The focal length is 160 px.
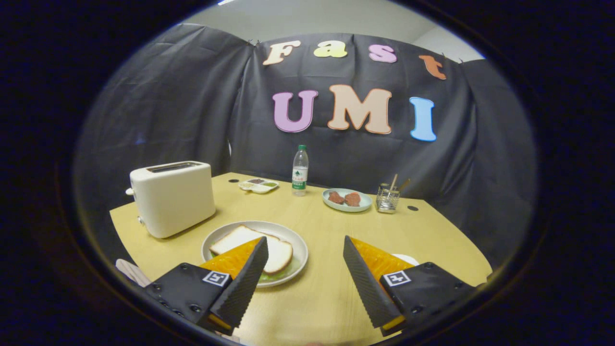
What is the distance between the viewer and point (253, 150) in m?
1.07

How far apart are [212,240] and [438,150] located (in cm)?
112.7

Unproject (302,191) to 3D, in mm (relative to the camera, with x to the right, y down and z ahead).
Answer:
(-39, 61, 681)

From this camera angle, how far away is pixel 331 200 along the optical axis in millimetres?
617

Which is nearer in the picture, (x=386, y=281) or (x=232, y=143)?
(x=386, y=281)

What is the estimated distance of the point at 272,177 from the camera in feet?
3.53

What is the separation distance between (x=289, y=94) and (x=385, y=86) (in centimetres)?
64.7

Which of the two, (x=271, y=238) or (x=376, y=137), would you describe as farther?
(x=376, y=137)

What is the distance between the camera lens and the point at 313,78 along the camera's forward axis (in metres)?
0.85

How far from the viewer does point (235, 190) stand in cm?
65.6

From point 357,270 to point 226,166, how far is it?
122.9cm

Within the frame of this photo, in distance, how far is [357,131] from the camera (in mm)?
869

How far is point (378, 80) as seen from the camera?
0.75 m

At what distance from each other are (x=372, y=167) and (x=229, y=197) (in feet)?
2.54

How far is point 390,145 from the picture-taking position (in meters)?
0.83

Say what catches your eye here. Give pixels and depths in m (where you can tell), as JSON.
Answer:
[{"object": "small divided white tray", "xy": [258, 185], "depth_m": 0.708}, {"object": "boxy cream toaster", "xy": [173, 198]}, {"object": "round white plate", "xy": [300, 246], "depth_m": 0.298}, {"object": "pale wooden counter", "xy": [326, 293], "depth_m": 0.199}, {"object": "white bread slice", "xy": [276, 250], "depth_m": 0.251}, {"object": "green label", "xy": [300, 170], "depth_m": 0.647}]

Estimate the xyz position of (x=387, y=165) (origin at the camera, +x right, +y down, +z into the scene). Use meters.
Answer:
(0.452, -0.097, 0.857)

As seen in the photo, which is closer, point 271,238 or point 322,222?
point 271,238
